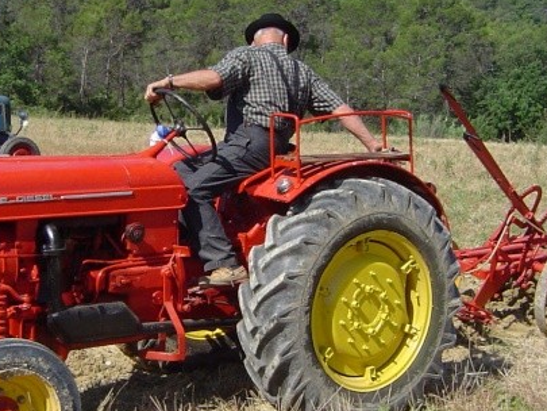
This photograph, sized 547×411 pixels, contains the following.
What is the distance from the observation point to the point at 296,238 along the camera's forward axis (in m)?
4.63

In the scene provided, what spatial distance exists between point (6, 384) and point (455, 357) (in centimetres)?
287

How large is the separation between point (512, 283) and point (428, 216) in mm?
1574

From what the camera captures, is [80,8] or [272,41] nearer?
[272,41]

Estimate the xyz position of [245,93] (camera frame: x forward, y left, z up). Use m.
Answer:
(5.04, 0.14, 0.55)

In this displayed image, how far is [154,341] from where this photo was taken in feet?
16.6

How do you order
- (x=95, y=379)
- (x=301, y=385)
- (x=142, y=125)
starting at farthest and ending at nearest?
1. (x=142, y=125)
2. (x=95, y=379)
3. (x=301, y=385)

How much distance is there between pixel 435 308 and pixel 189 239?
126cm

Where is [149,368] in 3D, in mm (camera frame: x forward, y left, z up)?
(5689, 696, -911)

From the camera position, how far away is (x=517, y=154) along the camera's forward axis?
17.7 m

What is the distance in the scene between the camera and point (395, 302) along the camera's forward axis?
16.6 feet

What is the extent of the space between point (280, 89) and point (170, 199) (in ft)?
2.52

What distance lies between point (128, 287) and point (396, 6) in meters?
49.4

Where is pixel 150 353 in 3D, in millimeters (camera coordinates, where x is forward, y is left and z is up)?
(4740, 573, -690)

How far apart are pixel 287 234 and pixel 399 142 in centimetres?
1979

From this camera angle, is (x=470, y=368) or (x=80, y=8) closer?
(x=470, y=368)

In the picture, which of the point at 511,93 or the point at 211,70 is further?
the point at 511,93

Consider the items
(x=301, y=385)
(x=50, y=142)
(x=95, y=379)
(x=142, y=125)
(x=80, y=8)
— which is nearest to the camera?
(x=301, y=385)

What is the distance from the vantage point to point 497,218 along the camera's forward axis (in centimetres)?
1066

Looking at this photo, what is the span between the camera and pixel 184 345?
15.4ft

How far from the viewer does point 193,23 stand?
4809 cm

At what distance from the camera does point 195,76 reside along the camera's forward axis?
476cm

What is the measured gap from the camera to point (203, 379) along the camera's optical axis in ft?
18.4
